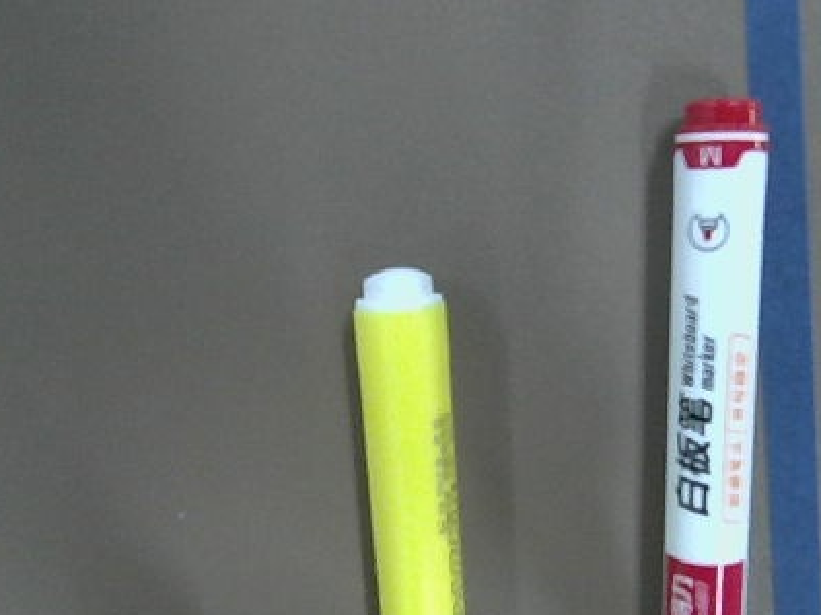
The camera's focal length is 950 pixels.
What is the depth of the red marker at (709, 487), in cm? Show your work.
Actual size ≈ 1.5 cm
Edge pixels: (668, 487), (752, 489)
Size in pixels = √((752 − 668)² + (489 − 487)²) = 84 px
Distance from the camera = focal length × actual size / size in pixels = 950 × 1.5 / 84 = 17.0 cm
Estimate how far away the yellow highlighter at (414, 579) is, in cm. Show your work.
Actual size ≈ 1.6 cm
Edge pixels: (376, 582), (462, 577)
Size in pixels = √((462 − 376)² + (582 − 577)²) = 86 px
Distance from the camera = focal length × actual size / size in pixels = 950 × 1.6 / 86 = 17.7 cm
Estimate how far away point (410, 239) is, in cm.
17.3
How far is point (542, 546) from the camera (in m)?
0.186
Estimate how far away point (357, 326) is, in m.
0.165
